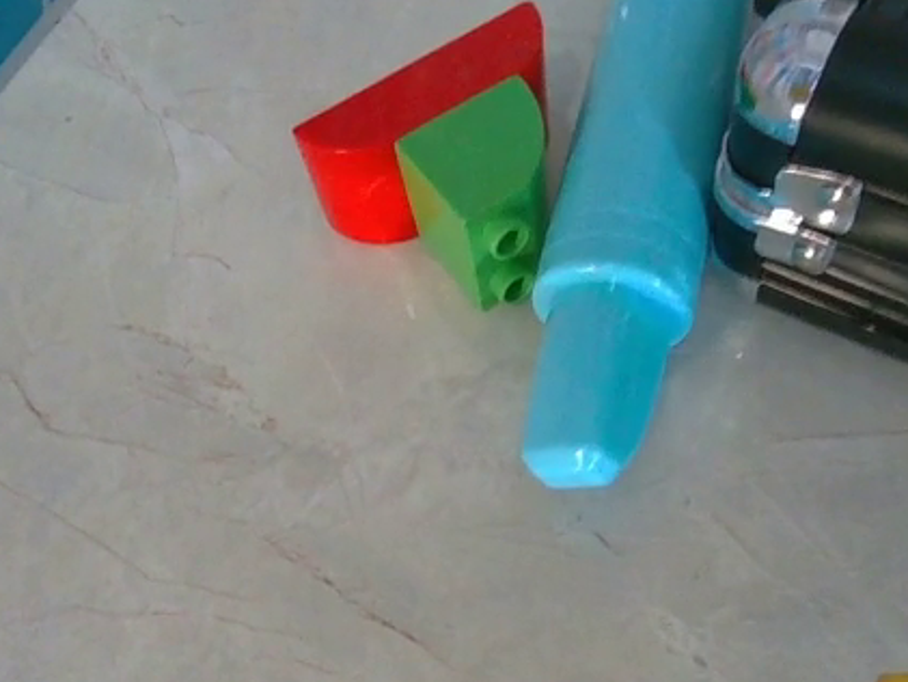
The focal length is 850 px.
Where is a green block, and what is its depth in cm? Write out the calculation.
Position in the image: (479, 188)
Endpoints: (460, 105), (519, 302)
Size in pixels = sqrt((519 - 460)**2 + (302 - 105)**2) = 206 px
Real size ~ 4.4 cm
Depth = focal length * real size / size in pixels = 850 * 4.4 / 206 = 18.2 cm
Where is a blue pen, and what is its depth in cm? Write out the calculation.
Position in the image: (633, 188)
Endpoints: (569, 168), (706, 195)
Size in pixels = sqrt((706 - 569)**2 + (195 - 168)**2) = 140 px
Real size ~ 2.7 cm
Depth = focal length * real size / size in pixels = 850 * 2.7 / 140 = 16.4 cm
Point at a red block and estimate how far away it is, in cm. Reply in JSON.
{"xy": [395, 145], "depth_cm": 18.0}
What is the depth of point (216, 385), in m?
0.198
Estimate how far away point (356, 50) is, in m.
0.249
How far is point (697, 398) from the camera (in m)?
0.173
